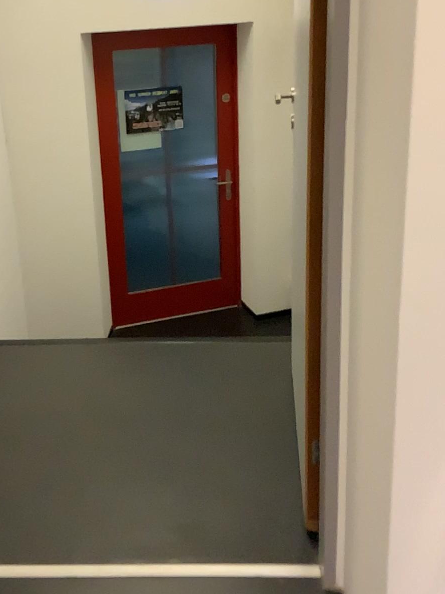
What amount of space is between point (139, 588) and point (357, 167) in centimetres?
114

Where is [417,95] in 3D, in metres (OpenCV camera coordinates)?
(0.27, -0.27, 1.08)

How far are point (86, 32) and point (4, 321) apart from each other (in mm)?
1772

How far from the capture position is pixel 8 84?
4.55m

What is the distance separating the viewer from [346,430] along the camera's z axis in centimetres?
174

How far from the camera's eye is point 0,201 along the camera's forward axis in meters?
4.48

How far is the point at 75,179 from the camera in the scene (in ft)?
15.8

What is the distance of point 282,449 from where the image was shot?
8.25 feet

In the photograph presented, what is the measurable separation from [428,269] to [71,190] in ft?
12.9

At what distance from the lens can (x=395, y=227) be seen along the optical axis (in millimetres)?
1229

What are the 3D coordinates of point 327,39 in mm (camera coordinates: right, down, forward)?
(224, -546, 1661)

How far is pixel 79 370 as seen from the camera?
9.83 ft

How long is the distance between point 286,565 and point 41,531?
25.5 inches

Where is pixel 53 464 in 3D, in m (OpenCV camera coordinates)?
(-0.52, 0.51, 2.44)

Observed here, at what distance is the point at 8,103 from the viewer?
15.1ft

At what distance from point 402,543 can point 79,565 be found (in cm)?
97

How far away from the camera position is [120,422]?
2666mm
